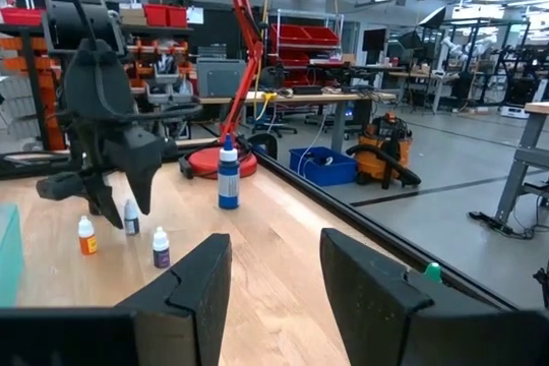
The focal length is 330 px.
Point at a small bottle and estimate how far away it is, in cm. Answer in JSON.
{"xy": [85, 228], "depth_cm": 40.0}
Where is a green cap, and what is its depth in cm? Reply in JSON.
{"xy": [431, 265], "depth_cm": 20.2}
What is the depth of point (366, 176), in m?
3.029
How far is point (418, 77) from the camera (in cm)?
498.1
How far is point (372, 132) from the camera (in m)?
2.937
